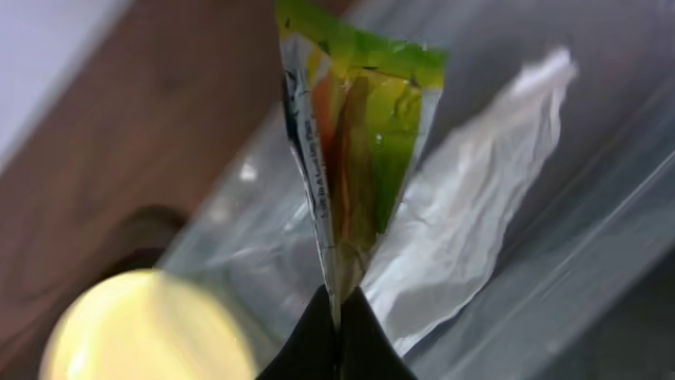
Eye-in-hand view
Operator: What's the distance to the white napkin seen at x=464, y=222 from the camera position? Roughly is fine. Reply in plain English.
Robot: Maybe 0.20 m.
Operator: For this image, determine the depth of the spot at pixel x=630, y=289. Roughly is fine. Reply in plain English.
Robot: I'd say 0.19 m.
Operator: Let me know the depth of the spot at pixel x=291, y=189. Roughly is fine. Reply in plain English.
Robot: About 0.25 m from the camera.
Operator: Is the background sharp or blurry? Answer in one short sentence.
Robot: The background is blurry.
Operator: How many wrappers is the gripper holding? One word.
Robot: One
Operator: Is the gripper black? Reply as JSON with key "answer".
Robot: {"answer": "yes"}
